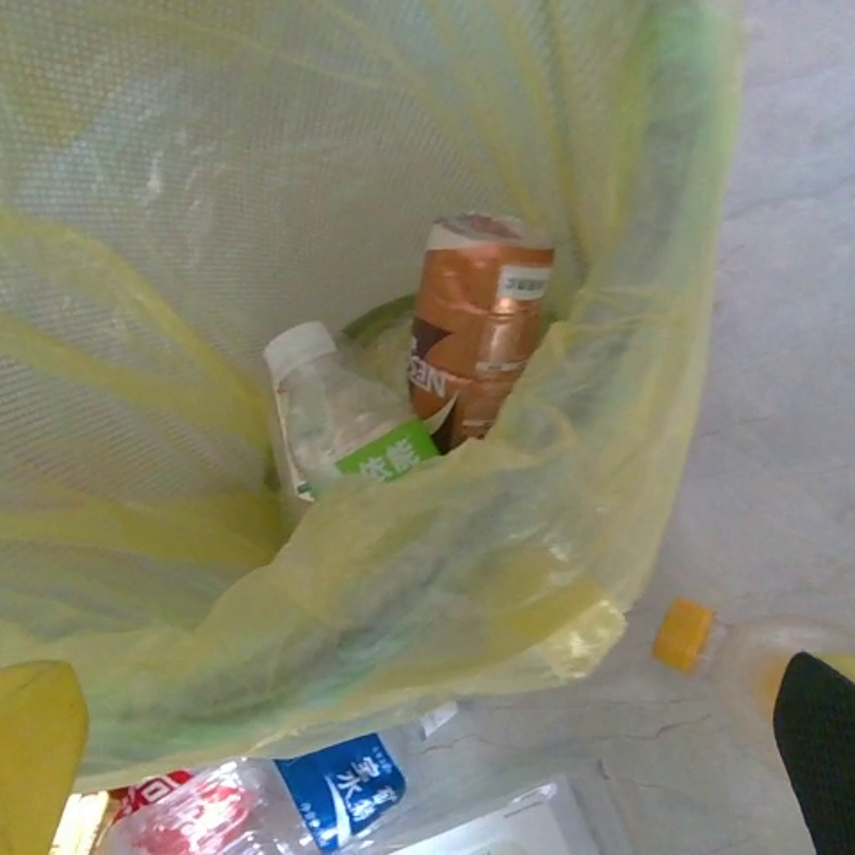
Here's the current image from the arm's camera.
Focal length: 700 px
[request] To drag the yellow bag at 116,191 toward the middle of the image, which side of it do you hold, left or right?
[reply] right
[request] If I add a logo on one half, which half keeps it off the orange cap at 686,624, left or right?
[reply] left
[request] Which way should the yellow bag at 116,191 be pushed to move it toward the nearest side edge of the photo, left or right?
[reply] left
